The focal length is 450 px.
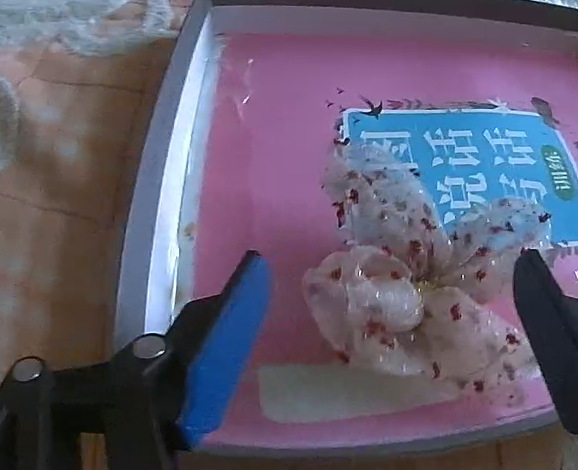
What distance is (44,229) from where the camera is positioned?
187 millimetres

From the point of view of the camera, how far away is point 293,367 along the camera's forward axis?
0.166 m

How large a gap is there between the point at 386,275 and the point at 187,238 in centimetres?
8.8

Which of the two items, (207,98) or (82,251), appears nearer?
(82,251)

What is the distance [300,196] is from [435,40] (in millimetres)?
136

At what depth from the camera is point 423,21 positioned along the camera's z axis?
9.29 inches

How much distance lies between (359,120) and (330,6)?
7.6 centimetres

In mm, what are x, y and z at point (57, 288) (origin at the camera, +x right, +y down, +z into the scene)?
(-102, 27, 176)

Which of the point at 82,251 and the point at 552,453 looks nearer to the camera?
the point at 552,453

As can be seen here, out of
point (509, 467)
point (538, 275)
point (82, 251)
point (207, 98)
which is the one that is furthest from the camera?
point (207, 98)

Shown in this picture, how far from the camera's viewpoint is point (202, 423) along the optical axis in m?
0.075

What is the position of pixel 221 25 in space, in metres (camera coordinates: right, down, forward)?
(-0.043, -0.118, 0.238)

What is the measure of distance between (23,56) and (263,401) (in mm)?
241

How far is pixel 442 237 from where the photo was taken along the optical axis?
0.521ft

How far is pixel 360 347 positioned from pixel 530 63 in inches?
8.80

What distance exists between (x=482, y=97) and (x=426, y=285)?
13.4 centimetres

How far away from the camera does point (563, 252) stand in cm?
18.3

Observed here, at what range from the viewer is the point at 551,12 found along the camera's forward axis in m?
0.224

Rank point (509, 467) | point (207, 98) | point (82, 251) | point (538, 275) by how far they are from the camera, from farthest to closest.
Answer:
point (207, 98), point (82, 251), point (509, 467), point (538, 275)

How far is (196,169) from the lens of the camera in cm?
20.5

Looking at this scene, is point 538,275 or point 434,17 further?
point 434,17

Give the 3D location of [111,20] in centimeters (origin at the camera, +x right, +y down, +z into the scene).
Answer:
(-12.1, -12.8, 25.0)

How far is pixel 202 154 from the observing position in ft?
0.687
